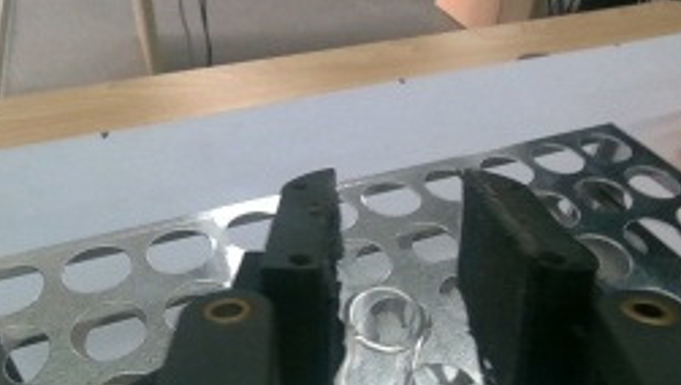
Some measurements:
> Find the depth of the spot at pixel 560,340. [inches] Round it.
3
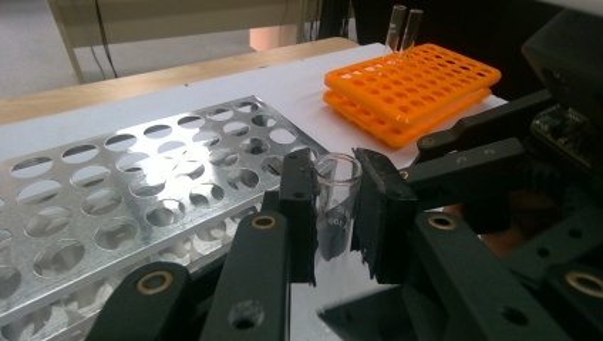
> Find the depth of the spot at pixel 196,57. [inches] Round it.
80
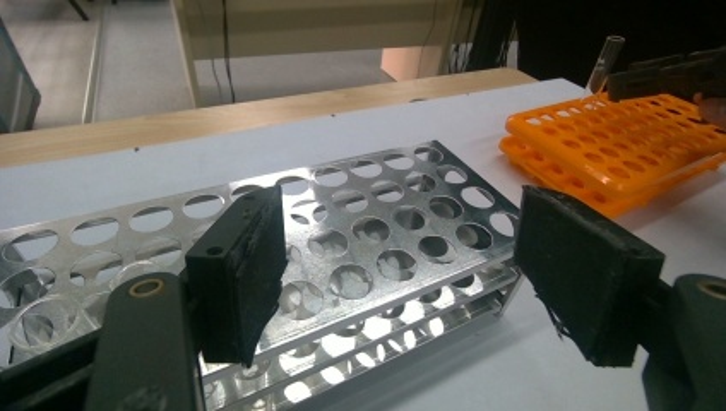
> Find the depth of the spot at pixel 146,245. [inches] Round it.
6
